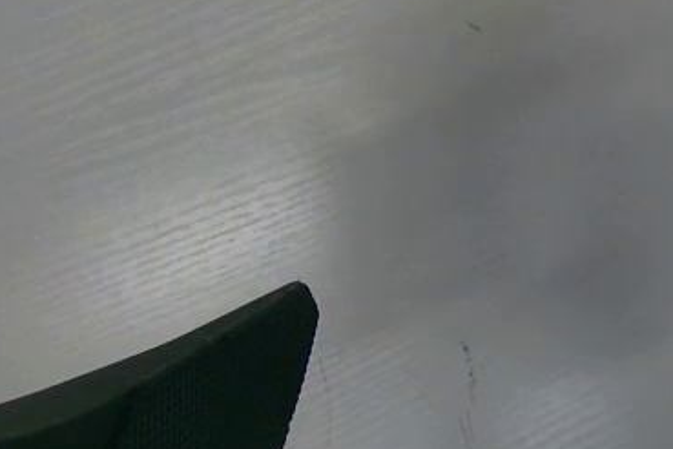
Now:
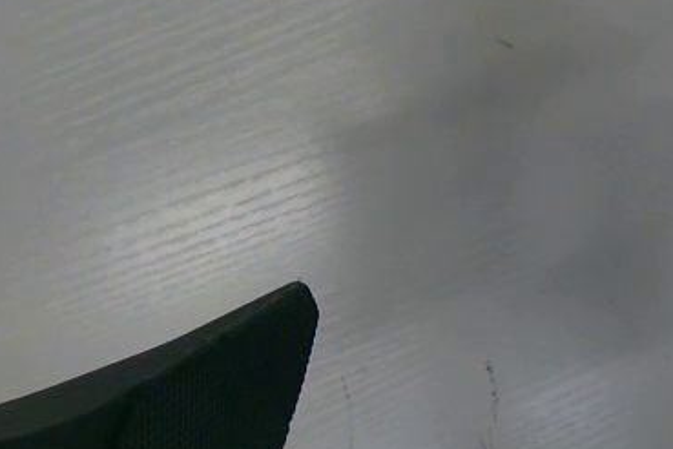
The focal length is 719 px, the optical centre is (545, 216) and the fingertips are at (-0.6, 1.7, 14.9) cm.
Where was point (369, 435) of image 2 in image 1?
[362, 441]
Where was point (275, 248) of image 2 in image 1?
[270, 254]
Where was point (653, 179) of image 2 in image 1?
[643, 185]
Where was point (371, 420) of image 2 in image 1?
[364, 426]
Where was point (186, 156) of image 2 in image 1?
[180, 163]
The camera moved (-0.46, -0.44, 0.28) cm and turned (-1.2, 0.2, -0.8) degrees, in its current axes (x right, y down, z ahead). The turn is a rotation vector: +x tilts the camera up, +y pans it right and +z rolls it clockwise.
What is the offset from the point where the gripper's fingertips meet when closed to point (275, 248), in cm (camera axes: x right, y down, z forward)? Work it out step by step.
Match in image 1: (270, 254)
Lens distortion: small
Without the rotation = (270, 254) rotated by (1.2, -0.2, 0.8) degrees = (267, 235)
Shift in y = 235 - 248 = -13 px
Pixels from centre = 235 - 216 = 19 px
Depth = (focal length * move down - pixels from centre * move ahead) / shift = (719 * (-0.44) - 19 * 0.28) / (-13) = (-316.36 - 5.32) / (-13) = -321.68 / (-13) = 24.7 cm
Right of the camera = (x - centre x) * depth / focal length = (275 - 545) * 24.7 / 719 = -9.3 cm
Down from the camera = (y - centre y) * depth / focal length = (248 - 216) * 24.7 / 719 = 1.1 cm
Offset = (right, down, depth) - fingertips = (-9.3, 1.1, 24.7) - (-0.6, 1.7, 14.9) = (-8.7, -0.6, 9.8) cm
Would closing now pinch that exact spot? no
